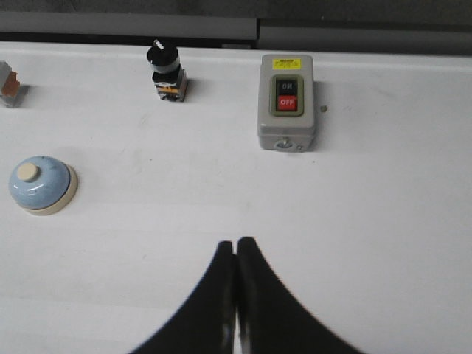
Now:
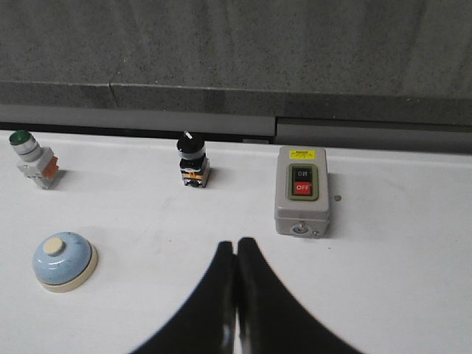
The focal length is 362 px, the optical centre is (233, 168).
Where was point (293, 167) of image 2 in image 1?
[277, 79]
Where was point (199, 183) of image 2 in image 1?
[176, 97]
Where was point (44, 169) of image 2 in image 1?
[3, 87]
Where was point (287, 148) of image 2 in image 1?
[270, 57]
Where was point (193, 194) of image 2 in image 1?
[171, 109]
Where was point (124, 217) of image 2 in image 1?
[99, 136]
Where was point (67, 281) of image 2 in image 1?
[48, 205]
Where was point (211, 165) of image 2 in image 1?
[188, 76]
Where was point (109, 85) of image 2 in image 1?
out of view
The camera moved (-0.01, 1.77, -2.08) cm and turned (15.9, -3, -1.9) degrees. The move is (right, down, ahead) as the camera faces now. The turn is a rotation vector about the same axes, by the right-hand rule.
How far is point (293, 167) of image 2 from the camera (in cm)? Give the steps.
In image 1: (277, 79)
Lens distortion: small
Corrected for the turn = (277, 79) rotated by (-15.9, 3, 1.9) degrees = (296, 183)
Parallax in y = 183 - 167 = 16 px
Pixels from centre = 183 - 168 = 15 px
Depth = (focal length * move down - pixels from centre * move ahead) / parallax = (362 * 1.77 - 15 * (-2.08)) / 16 = (640.74 - (-31.2)) / 16 = 671.94 / 16 = 42.0 cm
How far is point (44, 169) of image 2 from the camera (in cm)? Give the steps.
In image 1: (3, 87)
Lens distortion: small
Corrected for the turn = (3, 87) rotated by (-15.9, 3, 1.9) degrees = (35, 183)
Parallax in y = 183 - 169 = 14 px
Pixels from centre = 183 - 168 = 15 px
Depth = (focal length * move down - pixels from centre * move ahead) / parallax = (362 * 1.77 - 15 * (-2.08)) / 14 = (640.74 - (-31.2)) / 14 = 671.94 / 14 = 48.0 cm
